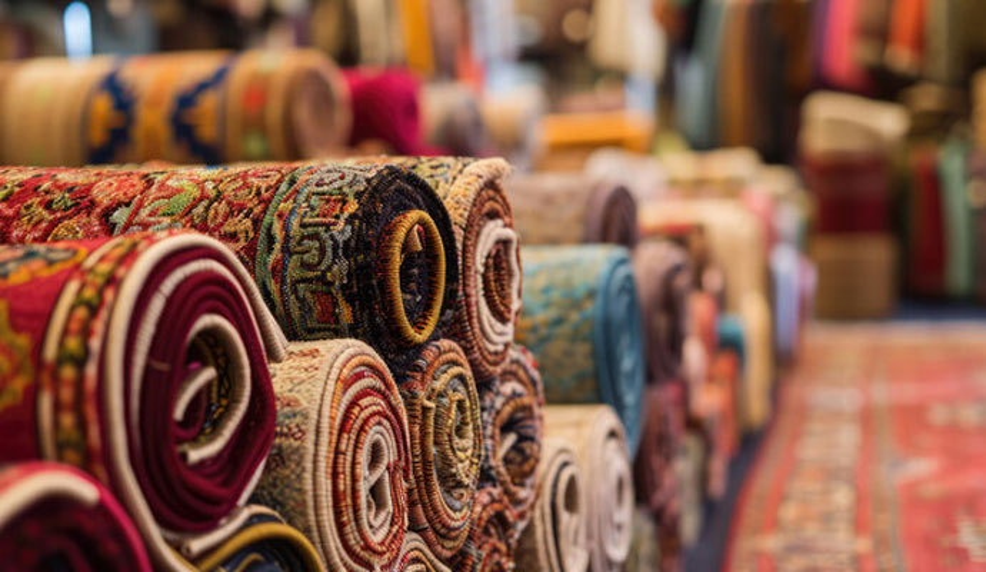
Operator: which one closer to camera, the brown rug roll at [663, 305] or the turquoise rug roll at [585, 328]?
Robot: The turquoise rug roll
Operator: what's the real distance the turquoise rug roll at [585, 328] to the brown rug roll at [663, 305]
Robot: 0.41 meters
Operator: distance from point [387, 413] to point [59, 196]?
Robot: 0.33 meters
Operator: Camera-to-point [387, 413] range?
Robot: 1.29 meters
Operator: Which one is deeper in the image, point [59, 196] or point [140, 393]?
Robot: Point [59, 196]
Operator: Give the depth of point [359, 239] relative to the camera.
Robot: 1.29 meters
